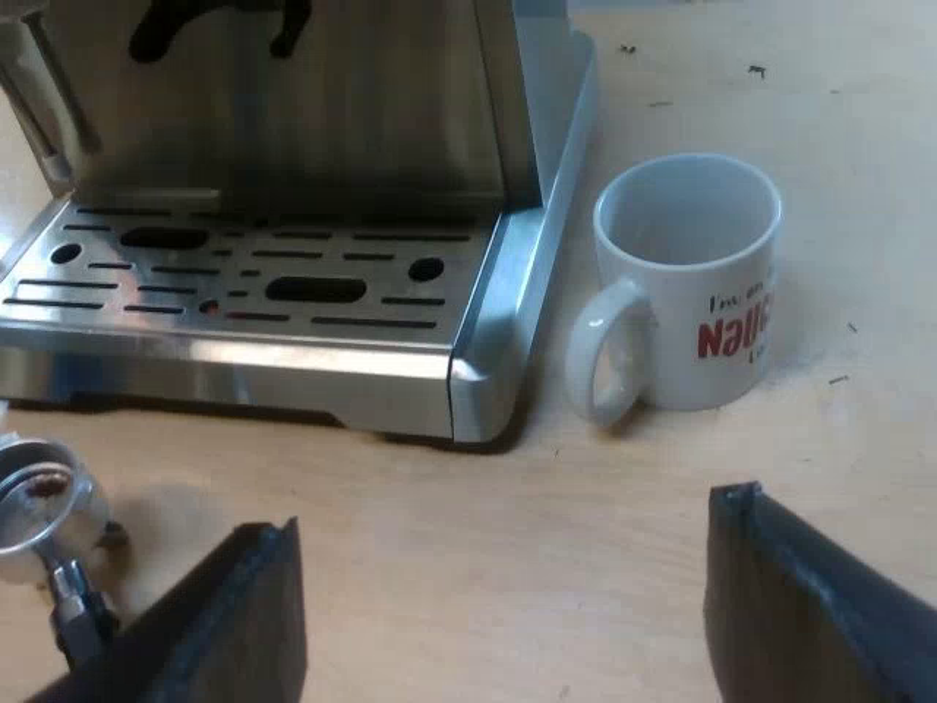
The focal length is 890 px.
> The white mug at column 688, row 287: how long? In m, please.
0.123 meters.
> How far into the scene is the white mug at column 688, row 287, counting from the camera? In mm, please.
382 millimeters.
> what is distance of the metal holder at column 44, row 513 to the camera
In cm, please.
41.0 centimeters.
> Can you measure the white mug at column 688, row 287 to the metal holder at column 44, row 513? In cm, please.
30.5 centimeters.
